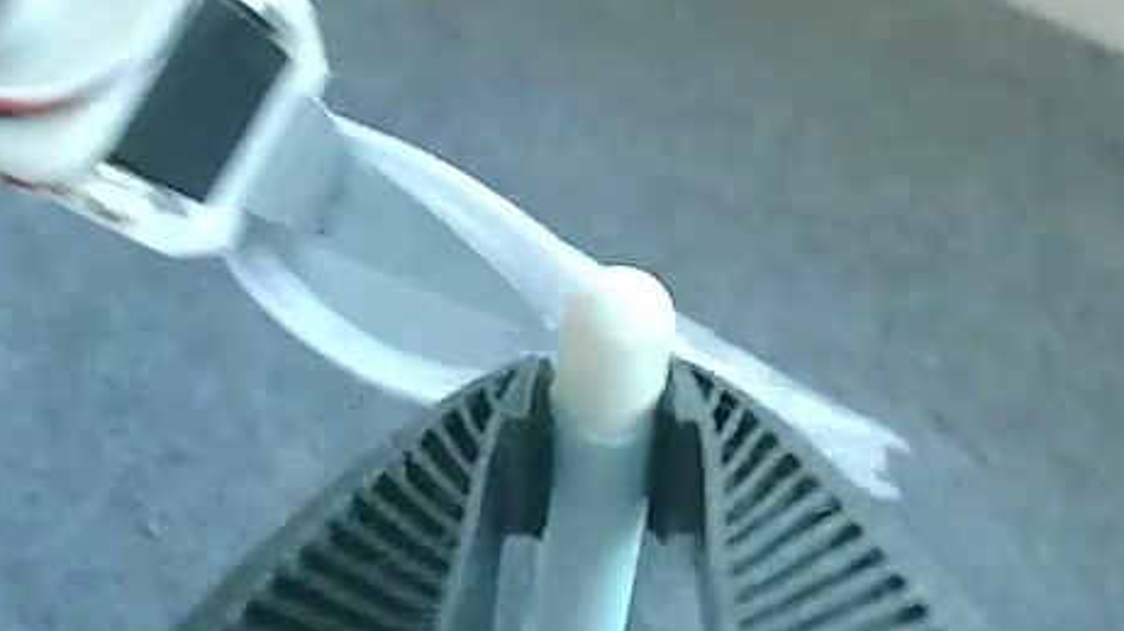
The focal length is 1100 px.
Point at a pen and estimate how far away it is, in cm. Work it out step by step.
Location: (608, 332)
Edge pixels: (547, 510), (646, 524)
Apparent span = √((646 − 547)² + (524 − 510)²) = 100 px
Actual span ≈ 1.2 cm
Depth = focal length × actual span ÷ apparent span = 1100 × 1.2 ÷ 100 = 13.2 cm
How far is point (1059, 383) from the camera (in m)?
0.408
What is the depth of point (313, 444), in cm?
39.6
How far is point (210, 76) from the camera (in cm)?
19.6
